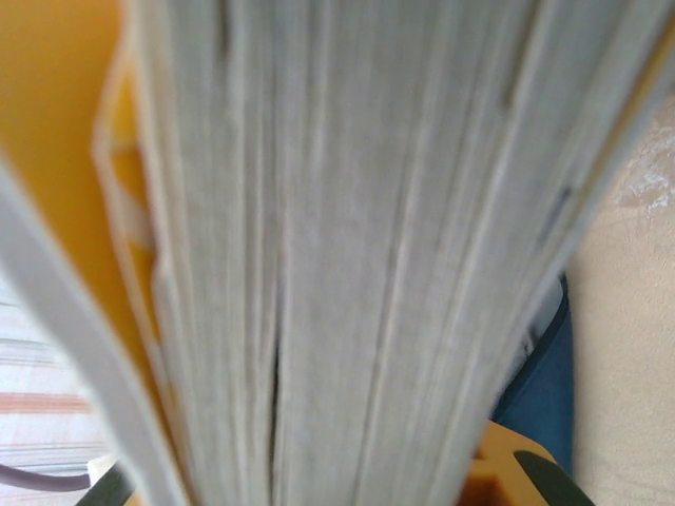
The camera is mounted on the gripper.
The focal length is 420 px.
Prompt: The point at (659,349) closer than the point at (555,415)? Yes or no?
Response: Yes

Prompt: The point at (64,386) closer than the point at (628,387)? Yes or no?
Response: No

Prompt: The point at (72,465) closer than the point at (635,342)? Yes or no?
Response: No

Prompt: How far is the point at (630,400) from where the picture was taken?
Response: 24 centimetres

